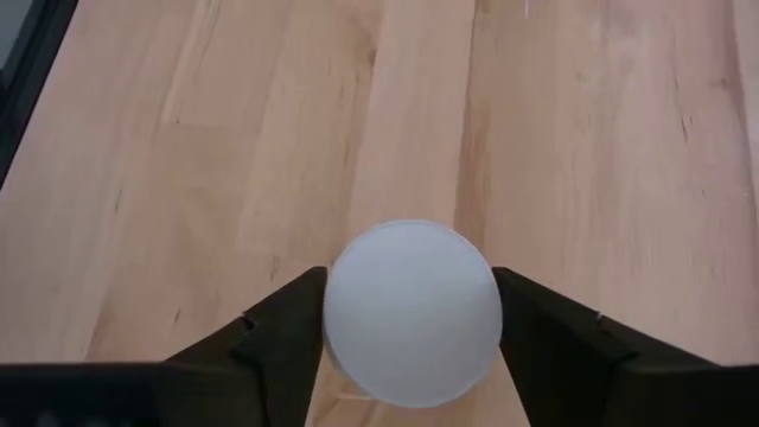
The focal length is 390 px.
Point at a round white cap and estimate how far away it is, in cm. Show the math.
Pixel: (412, 298)
Edge pixels: (324, 314), (501, 314)
Span in the image = 501 - 324 = 177 px
True span ~ 4.3 cm
Depth = focal length * true span / span in the image = 390 * 4.3 / 177 = 9.5 cm
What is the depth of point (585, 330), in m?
0.07
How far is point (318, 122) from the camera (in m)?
0.18
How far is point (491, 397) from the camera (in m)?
0.15
